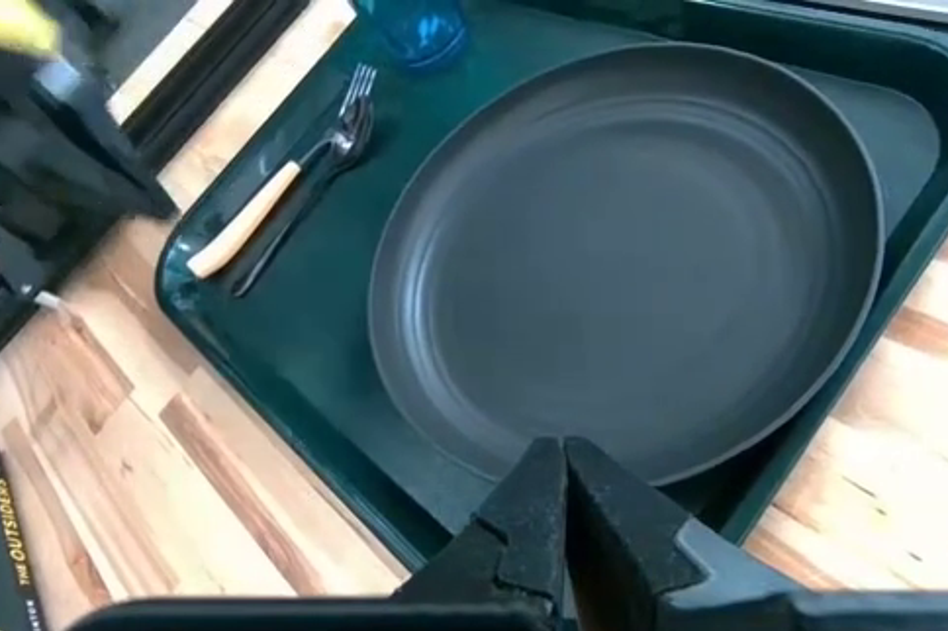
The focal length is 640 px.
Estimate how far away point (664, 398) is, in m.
0.29
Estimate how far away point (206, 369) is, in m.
0.44
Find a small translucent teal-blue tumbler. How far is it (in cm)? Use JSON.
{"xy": [414, 30], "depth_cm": 45.9}
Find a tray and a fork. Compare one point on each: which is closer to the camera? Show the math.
Tray: at (915, 91), depth ≈ 31.3 cm
Fork: at (214, 255), depth ≈ 47.1 cm
Depths: 31.3 < 47.1
Answer: tray
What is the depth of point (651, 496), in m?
0.08
